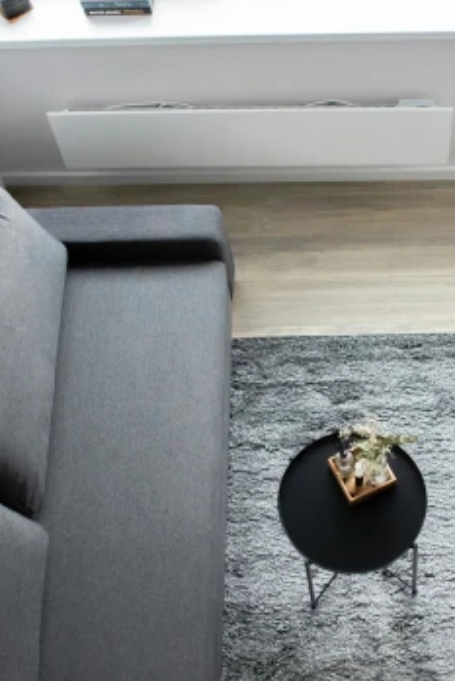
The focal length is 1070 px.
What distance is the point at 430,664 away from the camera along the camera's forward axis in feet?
10.2

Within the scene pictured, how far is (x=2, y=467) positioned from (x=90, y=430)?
37 centimetres

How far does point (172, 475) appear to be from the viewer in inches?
119

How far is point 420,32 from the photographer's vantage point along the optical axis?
332cm

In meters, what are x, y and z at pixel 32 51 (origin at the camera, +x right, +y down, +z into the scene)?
(-0.61, -0.91, 3.50)

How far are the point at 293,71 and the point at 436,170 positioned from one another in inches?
27.5

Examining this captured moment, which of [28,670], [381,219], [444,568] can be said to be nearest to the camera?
[28,670]

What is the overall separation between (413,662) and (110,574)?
957 mm

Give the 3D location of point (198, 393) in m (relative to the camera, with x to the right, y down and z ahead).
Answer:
(-0.08, 0.16, 3.14)

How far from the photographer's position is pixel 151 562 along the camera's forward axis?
2904 mm

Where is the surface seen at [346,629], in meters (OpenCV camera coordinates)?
(0.36, 0.88, 3.18)

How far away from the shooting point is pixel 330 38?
337 centimetres

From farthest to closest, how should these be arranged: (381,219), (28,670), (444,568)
(381,219), (444,568), (28,670)

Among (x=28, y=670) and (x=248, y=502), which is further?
(x=248, y=502)

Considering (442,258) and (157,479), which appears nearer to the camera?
(157,479)

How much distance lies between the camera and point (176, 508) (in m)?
2.97

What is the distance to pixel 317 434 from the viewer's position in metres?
3.46

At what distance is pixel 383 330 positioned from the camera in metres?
3.65

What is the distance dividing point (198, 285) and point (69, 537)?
0.87 meters

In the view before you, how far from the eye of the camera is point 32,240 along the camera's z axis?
123 inches

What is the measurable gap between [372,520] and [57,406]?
3.21ft

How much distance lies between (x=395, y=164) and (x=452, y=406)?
92 cm
